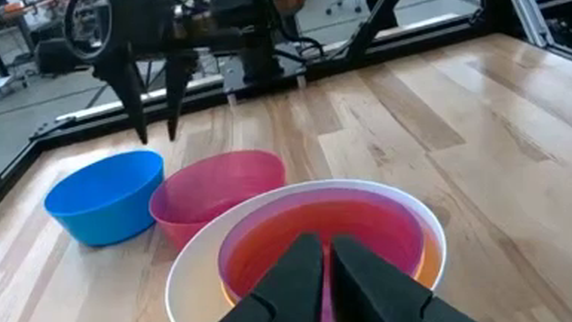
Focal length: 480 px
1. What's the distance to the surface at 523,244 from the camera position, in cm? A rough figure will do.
32 centimetres.
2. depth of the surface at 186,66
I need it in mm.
449 millimetres.
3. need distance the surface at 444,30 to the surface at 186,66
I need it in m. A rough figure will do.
0.49 metres.
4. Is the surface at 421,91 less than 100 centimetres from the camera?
Yes.
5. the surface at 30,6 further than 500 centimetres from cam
No.
